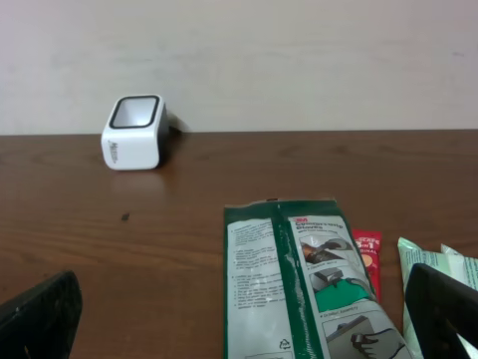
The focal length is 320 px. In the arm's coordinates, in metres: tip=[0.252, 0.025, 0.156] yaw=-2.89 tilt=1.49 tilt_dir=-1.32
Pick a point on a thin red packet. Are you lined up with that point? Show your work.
Thin red packet: at (367, 238)
Spot straight below the gripper: below the picture
Offset right in the picture ≈ 0.125 m
Offset up in the picture ≈ 0.199 m
Picture right, in the arm's axes = (cos(yaw), sin(yaw)) = (cos(-2.89), sin(-2.89)) = (-0.969, -0.249)
Picture up, in the arm's axes = (-sin(yaw), cos(yaw)) = (0.249, -0.969)
Move = offset right × picture right + offset up × picture up = 0.125 × (-0.969, -0.249) + 0.199 × (0.249, -0.969) = (-0.072, -0.224) m
New position = tip + move = (0.252, 0.025) + (-0.072, -0.224) = (0.180, -0.199) m
Length of the move = √((-0.072)² + (-0.224)²) = 0.235 m
Lined up (within 0.02 m)? 0.235 ≥ 0.02, so no
